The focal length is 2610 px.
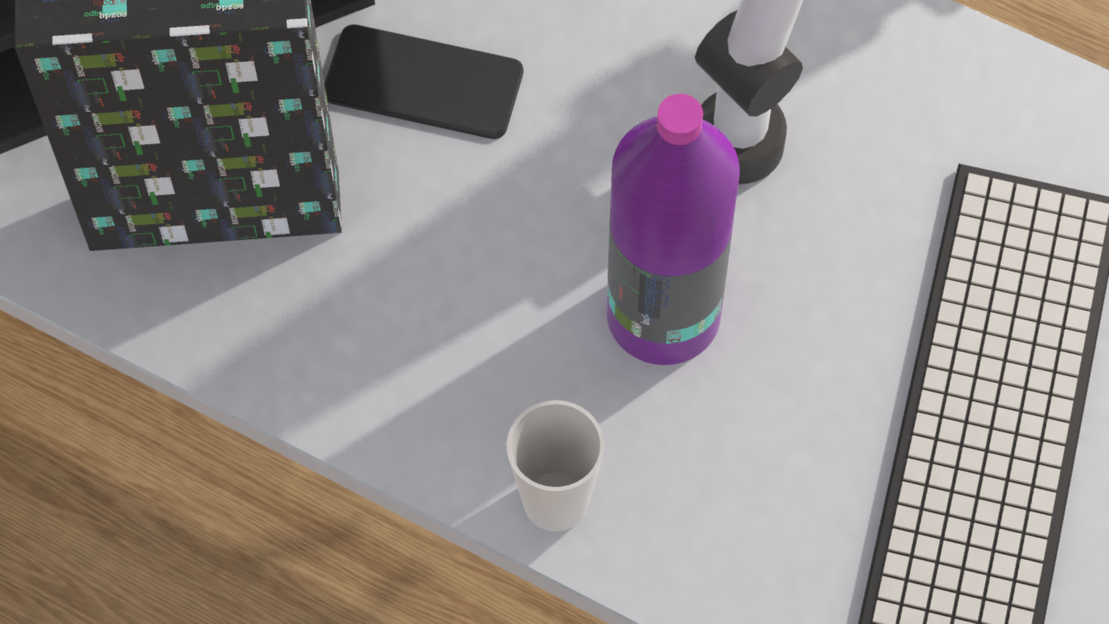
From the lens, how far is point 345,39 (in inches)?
82.66

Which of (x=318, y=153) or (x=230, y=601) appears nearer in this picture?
(x=318, y=153)

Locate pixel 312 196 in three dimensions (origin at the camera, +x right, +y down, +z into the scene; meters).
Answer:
(-0.183, -0.087, 1.976)

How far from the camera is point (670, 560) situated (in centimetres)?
192.0

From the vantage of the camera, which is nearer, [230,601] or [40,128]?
[40,128]

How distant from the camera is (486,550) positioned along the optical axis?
6.332 ft

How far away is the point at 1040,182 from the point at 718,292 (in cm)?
29.7

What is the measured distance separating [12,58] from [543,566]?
0.600 m

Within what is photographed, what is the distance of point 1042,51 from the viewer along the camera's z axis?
2.103m

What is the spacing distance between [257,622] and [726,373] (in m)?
0.760

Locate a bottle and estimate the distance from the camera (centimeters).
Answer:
(670, 233), 178.6 centimeters

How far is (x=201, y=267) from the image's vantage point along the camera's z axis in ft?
6.637

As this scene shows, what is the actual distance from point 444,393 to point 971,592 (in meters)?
0.419

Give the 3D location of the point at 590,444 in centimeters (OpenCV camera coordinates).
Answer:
(2.6, 9.5, 187.5)

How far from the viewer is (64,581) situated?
2578 mm

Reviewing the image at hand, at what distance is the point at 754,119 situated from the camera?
198.7 centimetres

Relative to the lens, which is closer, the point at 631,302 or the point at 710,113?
the point at 631,302

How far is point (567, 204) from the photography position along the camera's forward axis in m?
2.045

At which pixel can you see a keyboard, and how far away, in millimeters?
[992,406], 1953 millimeters
